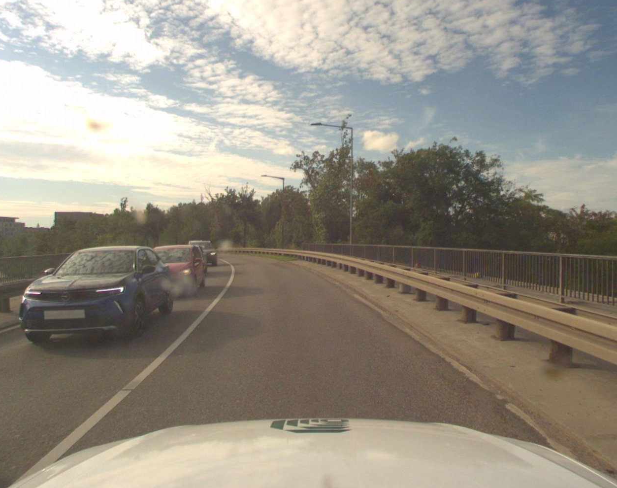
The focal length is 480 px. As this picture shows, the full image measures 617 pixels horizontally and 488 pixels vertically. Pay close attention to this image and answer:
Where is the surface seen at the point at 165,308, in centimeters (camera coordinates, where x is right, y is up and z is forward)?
(-312, -137, 1035)

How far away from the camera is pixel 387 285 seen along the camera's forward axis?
43.0 feet

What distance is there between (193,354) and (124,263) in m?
3.23

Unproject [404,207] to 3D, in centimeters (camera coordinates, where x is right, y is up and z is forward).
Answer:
(686, 256, 3426)

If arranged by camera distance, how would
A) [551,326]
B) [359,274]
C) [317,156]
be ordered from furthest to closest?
1. [317,156]
2. [359,274]
3. [551,326]

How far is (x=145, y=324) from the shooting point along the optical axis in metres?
8.50

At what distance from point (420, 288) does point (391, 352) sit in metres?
4.34

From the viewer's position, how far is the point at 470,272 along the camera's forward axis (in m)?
14.3

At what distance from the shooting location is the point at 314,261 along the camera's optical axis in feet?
90.5

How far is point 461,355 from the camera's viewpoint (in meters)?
5.79

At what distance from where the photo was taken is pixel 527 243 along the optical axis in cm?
2997

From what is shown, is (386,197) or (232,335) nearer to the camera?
(232,335)

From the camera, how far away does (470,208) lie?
1239 inches

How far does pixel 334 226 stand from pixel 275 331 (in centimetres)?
3621

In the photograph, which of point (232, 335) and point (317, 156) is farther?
point (317, 156)

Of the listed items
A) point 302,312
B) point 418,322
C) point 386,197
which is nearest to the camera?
point 418,322

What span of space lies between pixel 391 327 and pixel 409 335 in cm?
78

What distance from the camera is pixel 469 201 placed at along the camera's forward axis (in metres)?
30.7

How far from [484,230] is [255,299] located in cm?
2295

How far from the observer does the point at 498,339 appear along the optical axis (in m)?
6.30

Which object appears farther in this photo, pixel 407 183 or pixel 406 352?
pixel 407 183

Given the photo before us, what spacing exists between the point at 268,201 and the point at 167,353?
65.4 meters

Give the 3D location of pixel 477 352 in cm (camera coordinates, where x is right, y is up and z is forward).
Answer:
(203, -128, 580)
